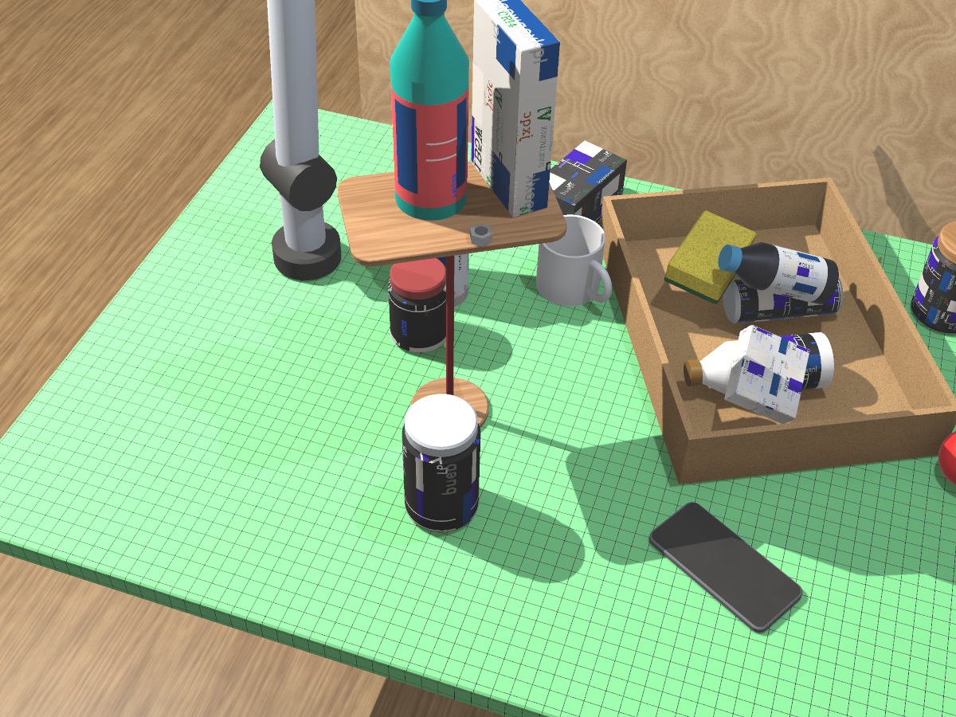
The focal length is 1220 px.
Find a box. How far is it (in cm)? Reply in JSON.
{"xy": [513, 103], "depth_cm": 106.7}
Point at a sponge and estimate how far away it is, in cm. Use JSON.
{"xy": [703, 256], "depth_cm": 143.7}
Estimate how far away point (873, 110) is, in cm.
185.4
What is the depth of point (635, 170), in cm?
207.9
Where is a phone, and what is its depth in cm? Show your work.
Position in the image: (726, 566)
Opposite edges: (669, 517), (783, 614)
Size in the image = √((783 - 669)² + (614 - 517)²) = 150 px
Real size ≈ 15.0 cm
Distance = focal length · real size / size in the image = 1220 · 15.0 / 150 = 122.0 cm
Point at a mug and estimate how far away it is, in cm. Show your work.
Position in the image: (573, 272)
Opposite edges: (573, 215), (573, 305)
Size in the image = 305 - 215 = 90 px
Real size ≈ 11.1 cm
Distance = focal length · real size / size in the image = 1220 · 11.1 / 90 = 150.5 cm
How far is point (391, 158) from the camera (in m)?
1.695
